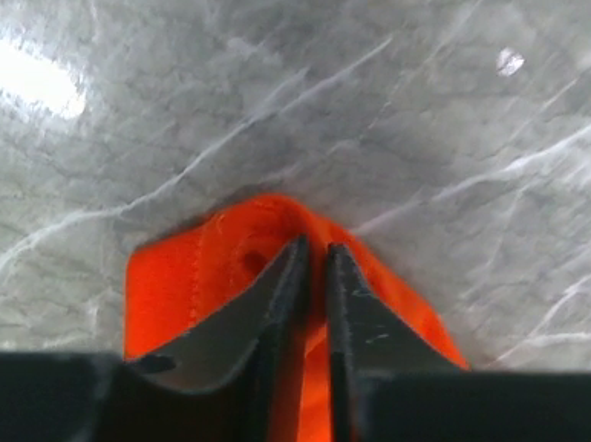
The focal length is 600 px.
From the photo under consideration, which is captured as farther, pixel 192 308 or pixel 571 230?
pixel 571 230

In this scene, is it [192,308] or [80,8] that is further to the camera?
[192,308]

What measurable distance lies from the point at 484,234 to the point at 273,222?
66 millimetres

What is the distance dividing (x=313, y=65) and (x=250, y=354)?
0.083 m

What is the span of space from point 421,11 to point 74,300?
117 mm

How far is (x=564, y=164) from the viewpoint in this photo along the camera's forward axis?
17.0 centimetres

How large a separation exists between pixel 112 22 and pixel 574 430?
0.127 m

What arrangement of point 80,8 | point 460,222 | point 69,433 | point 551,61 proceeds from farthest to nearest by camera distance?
point 460,222 > point 551,61 > point 80,8 > point 69,433

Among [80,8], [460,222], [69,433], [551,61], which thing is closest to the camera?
[69,433]

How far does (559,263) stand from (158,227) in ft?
0.410

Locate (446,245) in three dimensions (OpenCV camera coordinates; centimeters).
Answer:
(4.5, 0.7, 17.7)

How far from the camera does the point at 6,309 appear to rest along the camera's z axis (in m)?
0.164

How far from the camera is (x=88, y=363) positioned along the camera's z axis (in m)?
0.036

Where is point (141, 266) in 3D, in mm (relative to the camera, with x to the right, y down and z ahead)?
(-40, 12, 160)

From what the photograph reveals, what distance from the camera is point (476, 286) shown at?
18.7 cm

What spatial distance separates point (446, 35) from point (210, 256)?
0.268ft

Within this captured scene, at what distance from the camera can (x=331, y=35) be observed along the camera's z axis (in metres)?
0.141

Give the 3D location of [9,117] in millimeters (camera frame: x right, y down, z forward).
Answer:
(-64, -24, 139)

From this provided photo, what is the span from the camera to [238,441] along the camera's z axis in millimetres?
64

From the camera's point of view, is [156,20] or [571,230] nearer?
[156,20]

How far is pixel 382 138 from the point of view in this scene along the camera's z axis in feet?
0.513

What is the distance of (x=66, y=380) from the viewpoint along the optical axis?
35 mm

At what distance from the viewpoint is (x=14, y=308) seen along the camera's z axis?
6.46 inches
